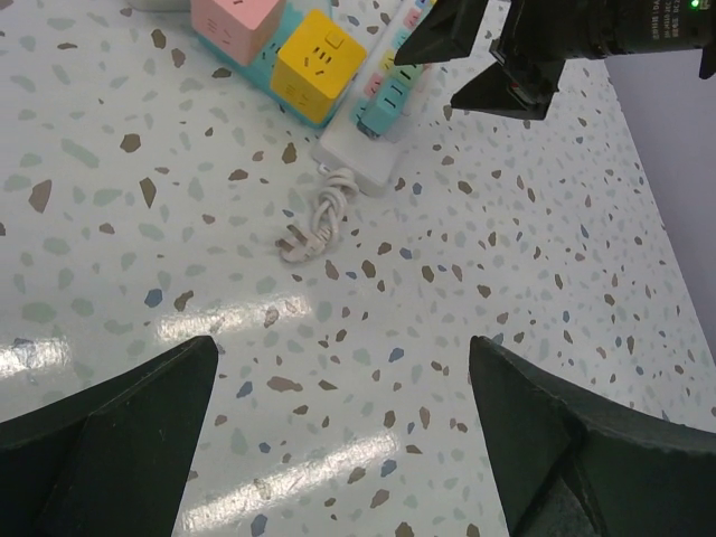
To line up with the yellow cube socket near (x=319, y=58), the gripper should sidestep left.
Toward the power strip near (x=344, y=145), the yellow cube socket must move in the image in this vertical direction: down.
